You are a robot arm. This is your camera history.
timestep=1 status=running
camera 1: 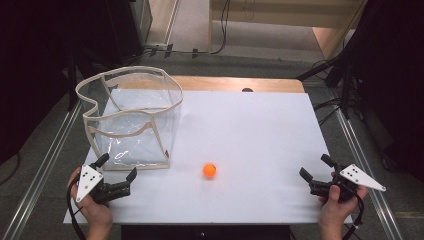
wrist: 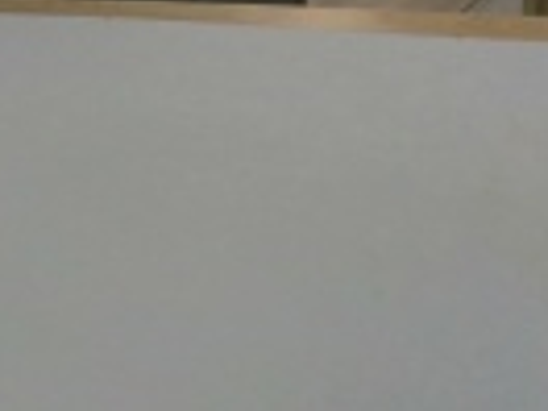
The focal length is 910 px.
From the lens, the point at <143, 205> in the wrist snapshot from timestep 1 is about 0.307 meters away.
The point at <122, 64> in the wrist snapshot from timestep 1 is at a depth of 0.447 meters.
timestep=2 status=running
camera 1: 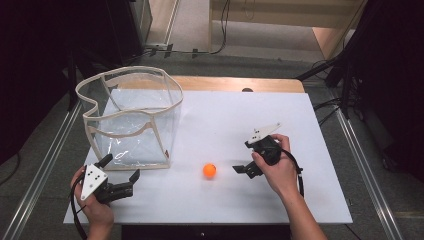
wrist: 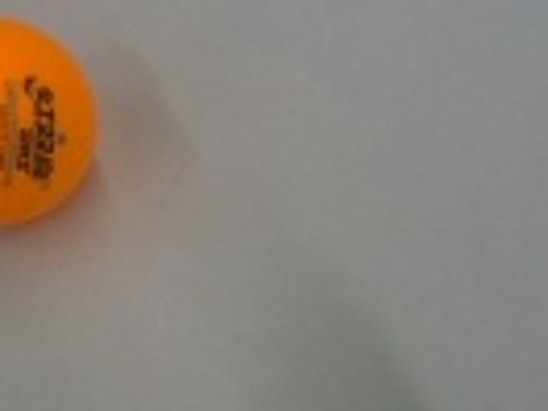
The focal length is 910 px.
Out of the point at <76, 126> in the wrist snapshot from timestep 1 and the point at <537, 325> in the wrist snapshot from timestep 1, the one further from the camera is the point at <76, 126> in the wrist snapshot from timestep 1.
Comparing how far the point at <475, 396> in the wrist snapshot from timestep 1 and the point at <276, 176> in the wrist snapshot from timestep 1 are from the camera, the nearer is the point at <475, 396> in the wrist snapshot from timestep 1.
